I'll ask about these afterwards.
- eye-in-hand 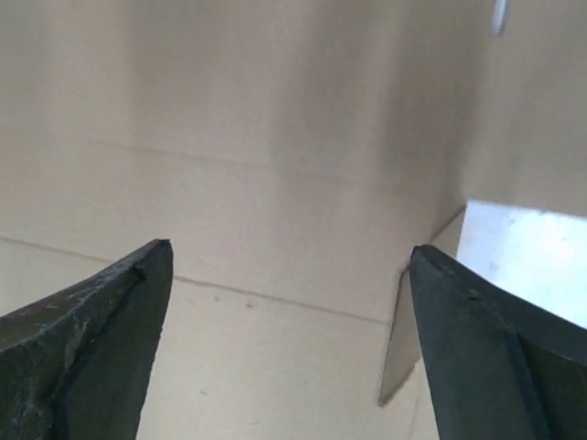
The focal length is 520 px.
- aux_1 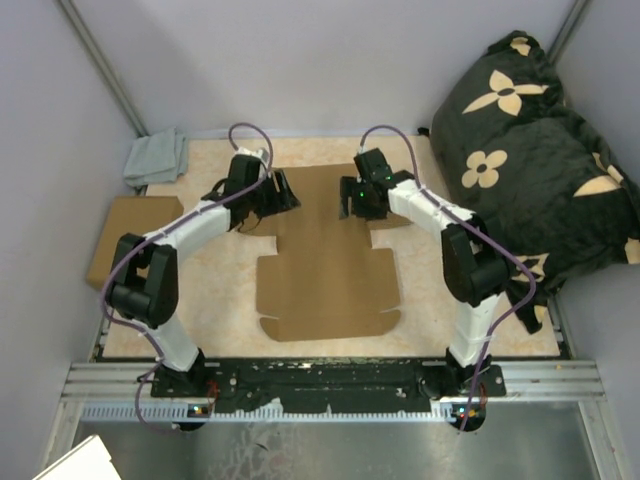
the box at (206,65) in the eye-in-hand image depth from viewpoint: 20.3 cm
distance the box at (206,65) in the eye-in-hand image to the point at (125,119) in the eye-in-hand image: 4.7 cm
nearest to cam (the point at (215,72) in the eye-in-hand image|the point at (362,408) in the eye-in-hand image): the point at (215,72) in the eye-in-hand image
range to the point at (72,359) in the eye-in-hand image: 8.5 cm
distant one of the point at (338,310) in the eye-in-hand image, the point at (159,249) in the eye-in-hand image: the point at (338,310) in the eye-in-hand image
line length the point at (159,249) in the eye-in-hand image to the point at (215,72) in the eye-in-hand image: 9.4 cm
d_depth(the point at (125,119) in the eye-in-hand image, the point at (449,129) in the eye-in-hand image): 3.7 cm
